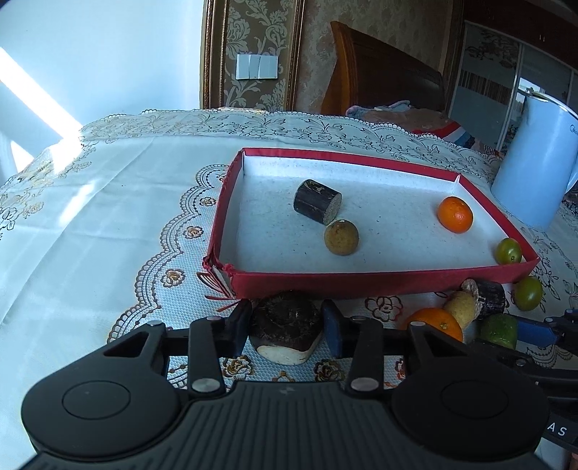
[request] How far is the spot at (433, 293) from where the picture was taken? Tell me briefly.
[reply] Along the camera's viewing axis, the spot at (433, 293) is 19.5 centimetres out.
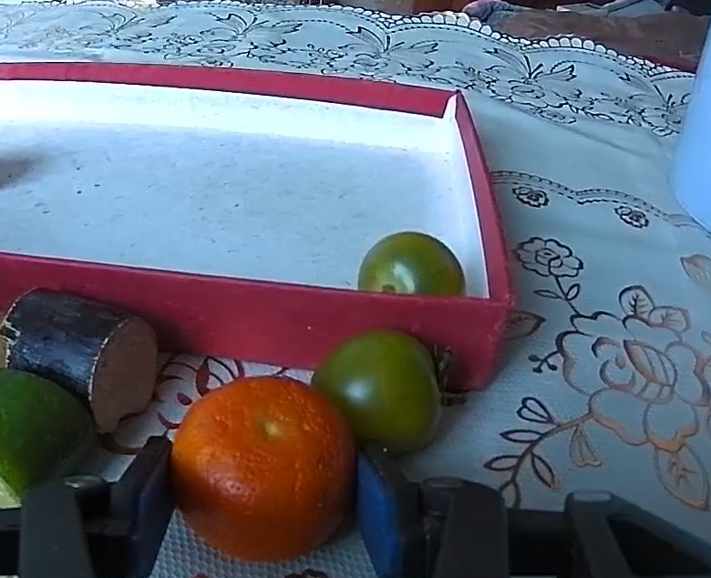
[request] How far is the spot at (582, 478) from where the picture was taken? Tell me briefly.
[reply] Along the camera's viewing axis, the spot at (582, 478) is 18.1 centimetres out.
